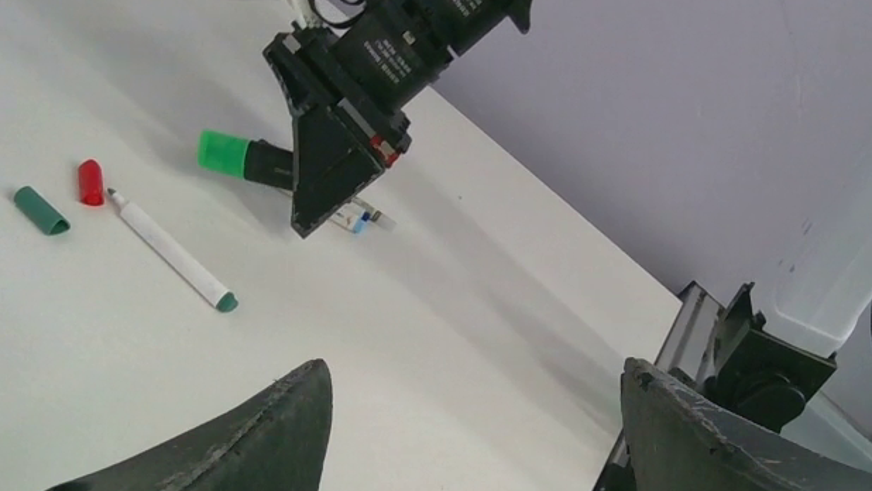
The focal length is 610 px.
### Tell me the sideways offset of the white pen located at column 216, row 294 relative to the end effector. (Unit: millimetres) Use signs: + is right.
-157

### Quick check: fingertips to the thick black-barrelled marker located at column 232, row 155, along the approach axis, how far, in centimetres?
26.2

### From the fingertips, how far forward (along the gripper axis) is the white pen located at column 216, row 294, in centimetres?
15.2

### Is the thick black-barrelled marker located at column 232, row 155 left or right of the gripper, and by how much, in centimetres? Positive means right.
-17.1

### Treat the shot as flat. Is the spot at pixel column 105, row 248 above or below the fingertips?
above

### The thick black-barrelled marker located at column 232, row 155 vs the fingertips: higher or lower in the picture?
higher

